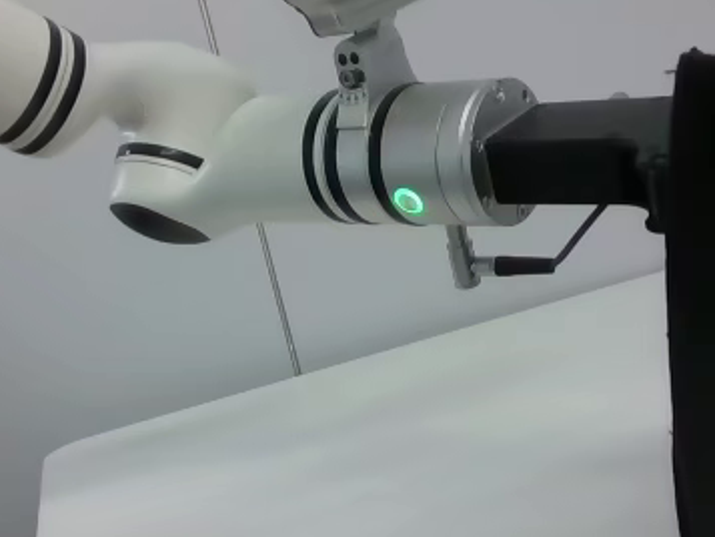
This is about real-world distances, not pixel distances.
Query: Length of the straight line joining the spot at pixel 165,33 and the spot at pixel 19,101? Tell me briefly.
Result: Somewhere around 33.0 cm.
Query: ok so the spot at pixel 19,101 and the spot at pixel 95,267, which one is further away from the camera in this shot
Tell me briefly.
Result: That would be the spot at pixel 95,267.
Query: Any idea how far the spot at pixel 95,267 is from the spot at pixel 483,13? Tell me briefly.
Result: Just about 33.9 cm.
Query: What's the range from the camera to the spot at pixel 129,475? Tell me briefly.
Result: Depth: 78.6 cm.
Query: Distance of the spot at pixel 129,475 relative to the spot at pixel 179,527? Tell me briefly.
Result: I get 12.3 cm.
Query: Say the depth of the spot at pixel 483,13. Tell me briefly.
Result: Estimated at 89.9 cm.
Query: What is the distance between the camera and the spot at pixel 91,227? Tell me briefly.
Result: Approximately 87.5 cm.
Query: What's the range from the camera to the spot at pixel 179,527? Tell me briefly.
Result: Around 67.4 cm.
